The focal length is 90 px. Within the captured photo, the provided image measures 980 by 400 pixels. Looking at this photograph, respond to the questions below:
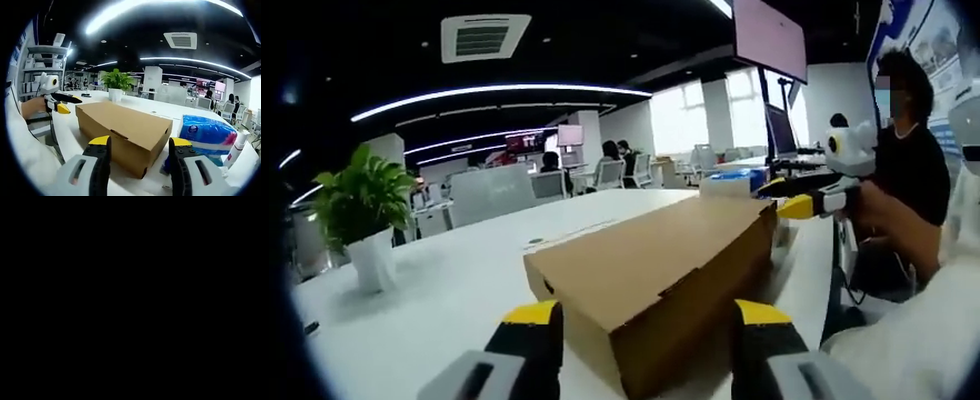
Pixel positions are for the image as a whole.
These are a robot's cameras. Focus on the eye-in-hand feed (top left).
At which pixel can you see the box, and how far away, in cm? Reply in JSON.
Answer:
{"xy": [122, 128], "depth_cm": 15.1}

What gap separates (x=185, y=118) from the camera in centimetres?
16.1

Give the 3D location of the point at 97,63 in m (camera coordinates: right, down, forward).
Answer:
(-2.703, -2.440, 4.959)

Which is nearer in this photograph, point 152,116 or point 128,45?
point 152,116

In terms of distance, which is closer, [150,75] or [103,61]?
[103,61]

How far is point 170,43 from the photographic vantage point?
85.16 inches

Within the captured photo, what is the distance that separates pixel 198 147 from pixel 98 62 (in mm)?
6036

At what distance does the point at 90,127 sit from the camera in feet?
0.619

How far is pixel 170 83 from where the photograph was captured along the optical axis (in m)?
5.219

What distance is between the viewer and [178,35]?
1655 millimetres

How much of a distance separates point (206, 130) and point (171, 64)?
5.352 metres

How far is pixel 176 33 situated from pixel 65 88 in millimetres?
5876

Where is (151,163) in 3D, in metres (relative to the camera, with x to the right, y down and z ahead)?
(0.028, 0.122, 0.131)

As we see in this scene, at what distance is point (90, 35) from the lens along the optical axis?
2038 millimetres

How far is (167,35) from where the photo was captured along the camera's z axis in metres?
1.815

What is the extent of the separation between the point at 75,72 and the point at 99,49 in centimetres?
309.6

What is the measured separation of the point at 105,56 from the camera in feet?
13.670

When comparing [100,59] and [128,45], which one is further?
[100,59]
